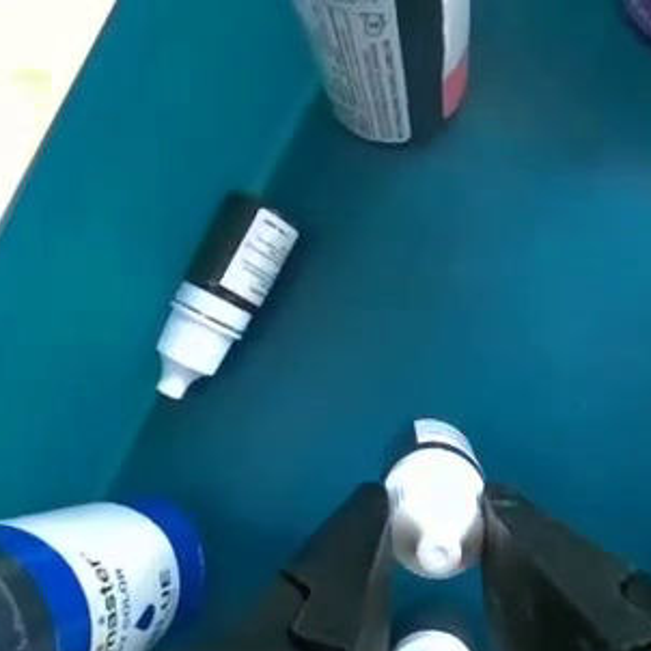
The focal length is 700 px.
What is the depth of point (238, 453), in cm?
17.1
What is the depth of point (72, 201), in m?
0.12
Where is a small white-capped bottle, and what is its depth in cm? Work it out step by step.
Pixel: (248, 240)
Endpoints: (170, 398), (266, 207)
Apparent size = √((266 - 170)² + (398 - 207)²) = 214 px
True size ≈ 4.8 cm
Depth = focal length · true size / apparent size = 700 · 4.8 / 214 = 15.7 cm
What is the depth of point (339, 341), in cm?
17.0
